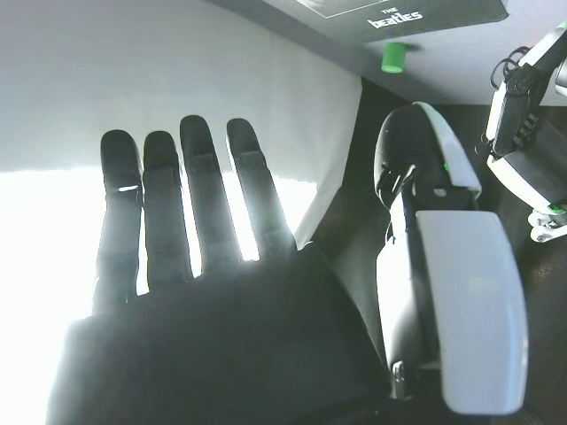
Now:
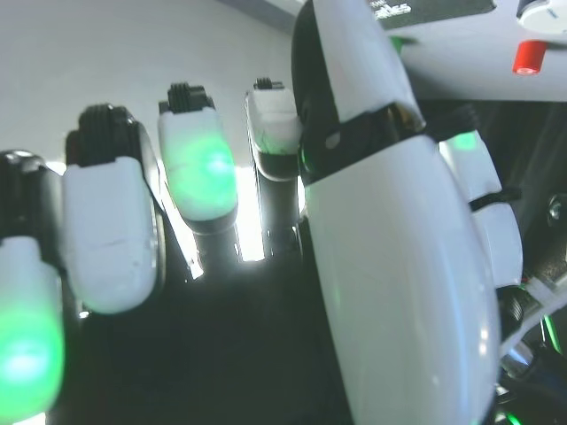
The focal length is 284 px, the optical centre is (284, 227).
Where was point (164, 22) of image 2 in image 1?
[166, 27]
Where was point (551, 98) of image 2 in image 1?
[550, 103]
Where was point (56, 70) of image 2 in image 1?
[55, 77]
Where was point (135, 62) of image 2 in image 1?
[137, 68]
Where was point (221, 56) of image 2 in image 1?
[224, 62]
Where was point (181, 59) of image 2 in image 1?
[183, 65]
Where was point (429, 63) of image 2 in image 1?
[431, 68]
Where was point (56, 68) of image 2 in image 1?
[55, 75]
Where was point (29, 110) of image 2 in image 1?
[27, 119]
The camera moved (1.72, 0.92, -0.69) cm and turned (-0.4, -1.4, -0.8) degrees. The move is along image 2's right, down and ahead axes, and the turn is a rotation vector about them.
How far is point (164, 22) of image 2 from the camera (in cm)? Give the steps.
In image 1: (166, 27)
Lens distortion: too large to triangulate
Estimated depth: about 30.7 cm
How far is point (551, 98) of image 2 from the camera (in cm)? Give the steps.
In image 1: (550, 103)
Lens distortion: too large to triangulate
Estimated depth: about 45.7 cm
